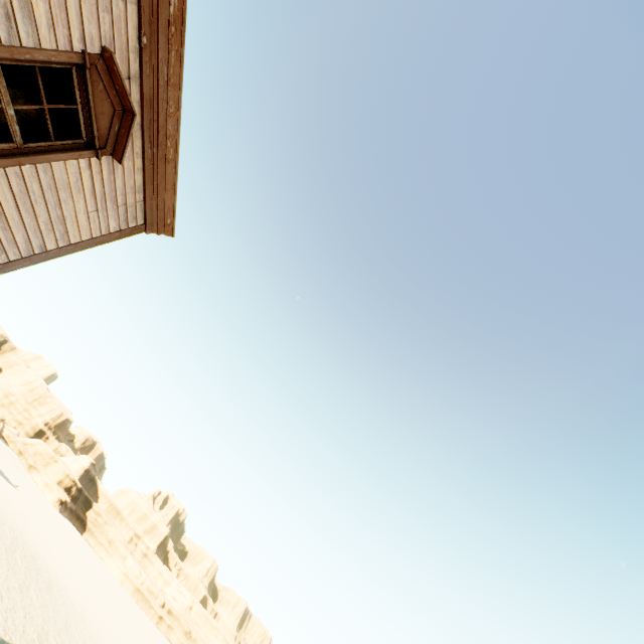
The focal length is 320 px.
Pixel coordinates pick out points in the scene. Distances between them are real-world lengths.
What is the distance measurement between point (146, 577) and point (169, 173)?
10152 cm

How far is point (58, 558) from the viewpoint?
94.0 ft

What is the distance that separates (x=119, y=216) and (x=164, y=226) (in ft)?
2.82

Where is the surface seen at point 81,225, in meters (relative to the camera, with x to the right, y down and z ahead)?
(-3.83, -1.53, 5.12)

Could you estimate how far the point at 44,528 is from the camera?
112 feet

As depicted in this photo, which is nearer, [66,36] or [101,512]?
[66,36]

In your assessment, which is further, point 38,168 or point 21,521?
point 21,521

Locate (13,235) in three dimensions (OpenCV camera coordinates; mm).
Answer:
(-4269, -1191, 4457)

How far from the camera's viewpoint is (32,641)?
39.7 feet

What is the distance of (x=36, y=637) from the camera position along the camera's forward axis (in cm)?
1267

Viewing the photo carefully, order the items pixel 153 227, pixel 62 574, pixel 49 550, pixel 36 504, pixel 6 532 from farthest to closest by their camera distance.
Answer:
pixel 36 504 → pixel 49 550 → pixel 62 574 → pixel 6 532 → pixel 153 227

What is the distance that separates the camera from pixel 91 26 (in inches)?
142

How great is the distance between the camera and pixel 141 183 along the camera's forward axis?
17.8ft

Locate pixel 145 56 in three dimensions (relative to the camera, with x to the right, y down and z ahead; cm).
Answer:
(-228, -342, 415)

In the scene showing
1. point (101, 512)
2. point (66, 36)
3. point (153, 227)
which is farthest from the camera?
point (101, 512)

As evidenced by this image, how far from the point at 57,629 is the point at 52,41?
924 inches

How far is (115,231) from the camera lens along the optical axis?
5.68 meters

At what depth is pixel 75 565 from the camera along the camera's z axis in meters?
34.6

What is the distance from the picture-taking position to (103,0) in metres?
3.54

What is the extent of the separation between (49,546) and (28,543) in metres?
8.55

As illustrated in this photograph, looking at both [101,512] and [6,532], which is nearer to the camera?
[6,532]

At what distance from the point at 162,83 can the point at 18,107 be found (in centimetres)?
172

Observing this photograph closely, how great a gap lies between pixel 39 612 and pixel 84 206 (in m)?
20.6
